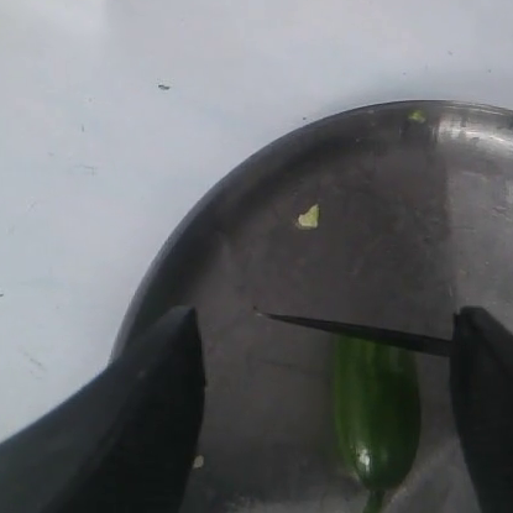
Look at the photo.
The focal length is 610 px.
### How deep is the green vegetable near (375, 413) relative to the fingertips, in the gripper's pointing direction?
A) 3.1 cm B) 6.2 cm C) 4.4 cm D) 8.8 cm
B) 6.2 cm

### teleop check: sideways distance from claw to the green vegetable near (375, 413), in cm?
Right: 1.6 cm.

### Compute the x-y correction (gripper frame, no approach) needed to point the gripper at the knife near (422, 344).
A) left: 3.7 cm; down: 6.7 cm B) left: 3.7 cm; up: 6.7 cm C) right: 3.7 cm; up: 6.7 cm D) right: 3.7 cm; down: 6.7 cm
D) right: 3.7 cm; down: 6.7 cm

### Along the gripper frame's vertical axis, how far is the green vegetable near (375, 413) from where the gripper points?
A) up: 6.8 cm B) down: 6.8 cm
B) down: 6.8 cm

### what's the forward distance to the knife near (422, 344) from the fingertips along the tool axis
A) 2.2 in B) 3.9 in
B) 3.9 in

